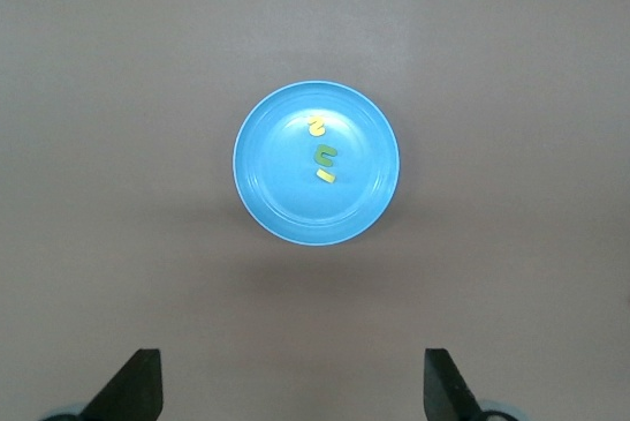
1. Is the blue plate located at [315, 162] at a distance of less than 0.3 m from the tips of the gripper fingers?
No.
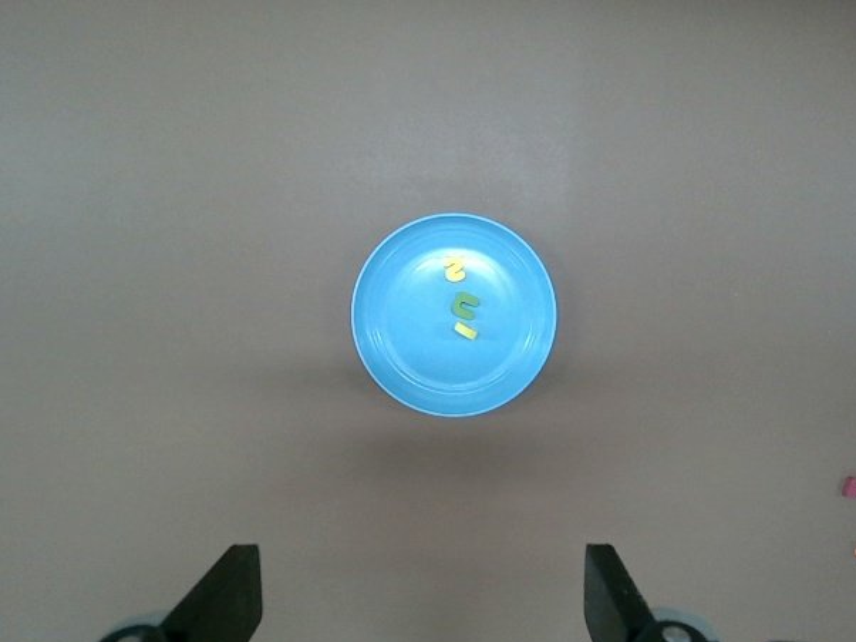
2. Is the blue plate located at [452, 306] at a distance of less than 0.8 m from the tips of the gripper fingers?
Yes.
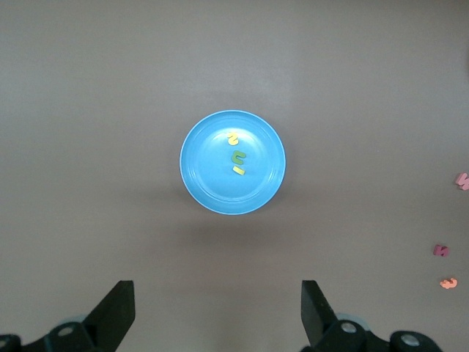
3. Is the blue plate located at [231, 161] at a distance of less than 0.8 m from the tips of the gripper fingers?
Yes.
